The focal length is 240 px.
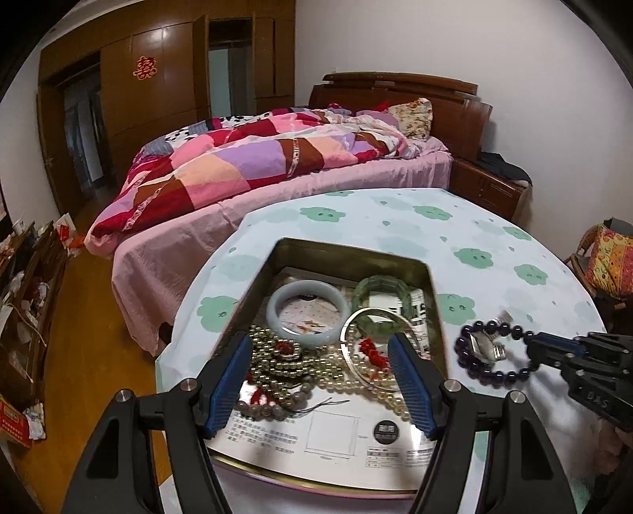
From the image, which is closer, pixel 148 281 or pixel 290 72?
pixel 148 281

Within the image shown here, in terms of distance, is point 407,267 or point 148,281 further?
point 148,281

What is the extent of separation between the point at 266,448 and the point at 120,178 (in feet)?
10.930

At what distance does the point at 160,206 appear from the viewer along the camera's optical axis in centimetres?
62.9

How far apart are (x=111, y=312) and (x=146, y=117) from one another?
242.7 centimetres

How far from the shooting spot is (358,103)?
73.82 inches

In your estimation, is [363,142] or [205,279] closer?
[205,279]

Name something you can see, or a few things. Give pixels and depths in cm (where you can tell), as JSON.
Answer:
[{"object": "green bangle", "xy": [382, 286]}, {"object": "cluttered shelf", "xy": [28, 285]}, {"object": "pale bangle", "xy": [307, 314]}, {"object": "open metal tin", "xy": [431, 293], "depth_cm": 19.1}, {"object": "silver wristwatch", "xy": [485, 348], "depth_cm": 17.3}, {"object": "patchwork quilt", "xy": [253, 158], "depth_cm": 78.7}]

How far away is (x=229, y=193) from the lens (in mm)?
745

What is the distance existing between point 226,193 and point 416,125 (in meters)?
1.412

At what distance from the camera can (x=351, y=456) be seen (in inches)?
4.86

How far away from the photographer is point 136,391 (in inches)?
26.08

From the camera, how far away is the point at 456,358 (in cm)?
18.4

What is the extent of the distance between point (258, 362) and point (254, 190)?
74.1 cm

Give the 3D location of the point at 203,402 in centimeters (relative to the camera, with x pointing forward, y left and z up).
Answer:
(6.5, 3.8, -4.2)

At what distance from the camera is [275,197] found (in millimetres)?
808

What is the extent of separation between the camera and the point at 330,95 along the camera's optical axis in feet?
6.990

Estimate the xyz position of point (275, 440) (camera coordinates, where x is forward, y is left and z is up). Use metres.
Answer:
(0.129, 0.028, -0.108)
